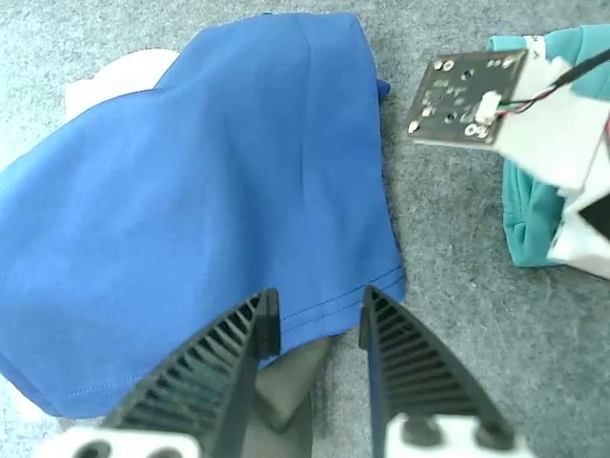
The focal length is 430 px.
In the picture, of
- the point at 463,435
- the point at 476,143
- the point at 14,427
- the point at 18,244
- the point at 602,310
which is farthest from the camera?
the point at 14,427

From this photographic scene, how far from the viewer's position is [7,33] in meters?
0.41

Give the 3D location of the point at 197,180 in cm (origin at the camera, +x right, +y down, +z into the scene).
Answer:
(-5.2, -2.4, 21.1)

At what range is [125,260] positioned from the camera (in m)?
0.21

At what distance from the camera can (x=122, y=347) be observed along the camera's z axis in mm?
216

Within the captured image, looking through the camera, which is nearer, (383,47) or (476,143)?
(476,143)

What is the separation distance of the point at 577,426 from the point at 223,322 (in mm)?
228

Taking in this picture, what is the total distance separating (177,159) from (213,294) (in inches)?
2.68

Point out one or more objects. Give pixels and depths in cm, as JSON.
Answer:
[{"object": "white cloth", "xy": [105, 81], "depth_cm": 29.4}]

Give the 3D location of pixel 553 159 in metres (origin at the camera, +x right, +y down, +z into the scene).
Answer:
(0.094, -0.026, 0.163)

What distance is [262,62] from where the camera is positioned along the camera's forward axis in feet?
0.72

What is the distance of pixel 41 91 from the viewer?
0.38m

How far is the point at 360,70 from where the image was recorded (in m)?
0.24

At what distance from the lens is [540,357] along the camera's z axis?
24.8 cm

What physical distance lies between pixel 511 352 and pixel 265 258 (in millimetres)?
154

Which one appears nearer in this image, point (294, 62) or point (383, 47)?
point (294, 62)

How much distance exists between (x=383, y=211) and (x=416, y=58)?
11.7 centimetres

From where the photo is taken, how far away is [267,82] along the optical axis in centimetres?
22.0
